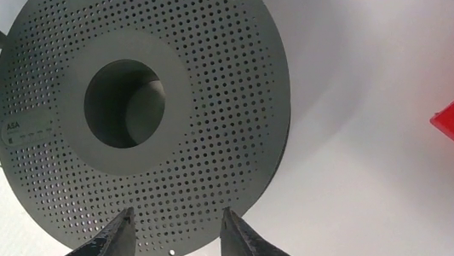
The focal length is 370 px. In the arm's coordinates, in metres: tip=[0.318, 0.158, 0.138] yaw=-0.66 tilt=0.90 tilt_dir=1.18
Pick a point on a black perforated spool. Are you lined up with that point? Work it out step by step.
Black perforated spool: at (132, 27)
Where the gripper would land if it went straight down: (213, 201)
Gap right in the image ≈ -0.050 m
Gap up in the image ≈ 0.103 m
Image right, in the arm's axes = (cos(yaw), sin(yaw)) = (cos(-0.66), sin(-0.66)) = (0.790, -0.613)
Image up, in the arm's axes = (-sin(yaw), cos(yaw)) = (0.613, 0.790)
Move = gap right × image right + gap up × image up = -0.050 × (0.790, -0.613) + 0.103 × (0.613, 0.790) = (0.024, 0.112) m
Goal = tip + move = (0.318, 0.158) + (0.024, 0.112) = (0.342, 0.270) m
Length of the move = √(0.024² + 0.112²) = 0.115 m
Lined up (within 0.02 m)? 0.115 ≥ 0.02, so no
